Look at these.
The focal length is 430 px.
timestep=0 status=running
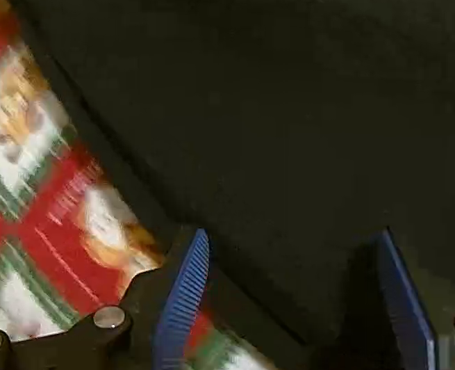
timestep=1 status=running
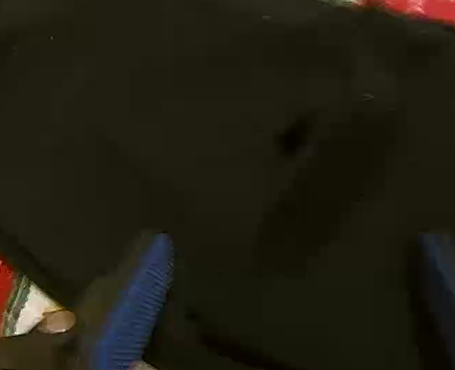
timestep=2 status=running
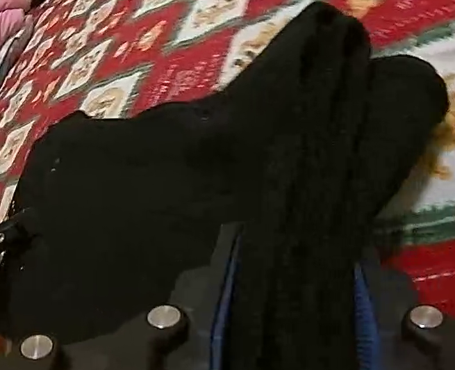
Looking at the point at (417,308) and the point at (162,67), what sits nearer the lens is the point at (417,308).
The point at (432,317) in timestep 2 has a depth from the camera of 73mm.
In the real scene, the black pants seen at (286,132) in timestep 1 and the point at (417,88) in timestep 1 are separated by 47mm, point to point.
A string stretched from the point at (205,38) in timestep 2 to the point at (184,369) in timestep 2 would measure 290mm.
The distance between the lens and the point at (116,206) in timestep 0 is 163mm.
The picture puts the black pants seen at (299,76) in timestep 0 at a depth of 147mm.
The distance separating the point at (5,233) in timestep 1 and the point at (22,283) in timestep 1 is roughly 22mm.
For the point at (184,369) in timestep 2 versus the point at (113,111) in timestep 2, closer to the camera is the point at (184,369) in timestep 2.
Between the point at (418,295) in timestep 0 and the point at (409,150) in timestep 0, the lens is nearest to the point at (418,295) in timestep 0.
